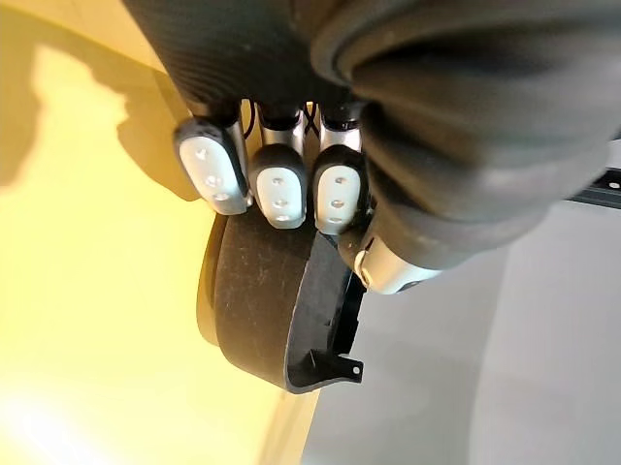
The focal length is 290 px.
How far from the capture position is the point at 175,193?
11.3 centimetres

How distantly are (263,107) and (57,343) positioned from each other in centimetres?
9.9

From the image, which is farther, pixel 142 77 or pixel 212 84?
pixel 142 77

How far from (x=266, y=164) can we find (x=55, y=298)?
7.2 centimetres

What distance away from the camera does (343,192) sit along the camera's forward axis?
0.317ft

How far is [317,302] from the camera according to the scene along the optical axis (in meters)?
0.26

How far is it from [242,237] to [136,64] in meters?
0.07

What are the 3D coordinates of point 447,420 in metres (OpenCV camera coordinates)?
(0.254, 0.351, 0.569)

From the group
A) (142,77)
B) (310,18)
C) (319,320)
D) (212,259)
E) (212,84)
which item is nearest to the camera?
(310,18)

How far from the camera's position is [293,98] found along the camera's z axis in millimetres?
70

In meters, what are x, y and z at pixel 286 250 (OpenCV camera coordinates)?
(-0.015, 0.004, 0.136)

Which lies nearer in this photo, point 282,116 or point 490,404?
point 282,116

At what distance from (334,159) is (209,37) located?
0.05 m

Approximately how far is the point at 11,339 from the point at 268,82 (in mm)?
91

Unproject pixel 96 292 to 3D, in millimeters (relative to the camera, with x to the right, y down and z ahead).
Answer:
(-71, 16, 94)

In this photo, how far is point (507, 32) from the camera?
32 mm

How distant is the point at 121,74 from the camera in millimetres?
86

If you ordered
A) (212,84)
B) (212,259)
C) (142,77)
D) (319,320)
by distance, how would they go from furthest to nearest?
(319,320) → (212,259) → (142,77) → (212,84)

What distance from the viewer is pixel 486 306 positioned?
1.989 feet

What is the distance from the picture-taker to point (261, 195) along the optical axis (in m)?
0.10

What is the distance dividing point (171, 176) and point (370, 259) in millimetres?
80

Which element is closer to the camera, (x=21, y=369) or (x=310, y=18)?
(x=310, y=18)

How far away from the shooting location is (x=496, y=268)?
0.62 meters
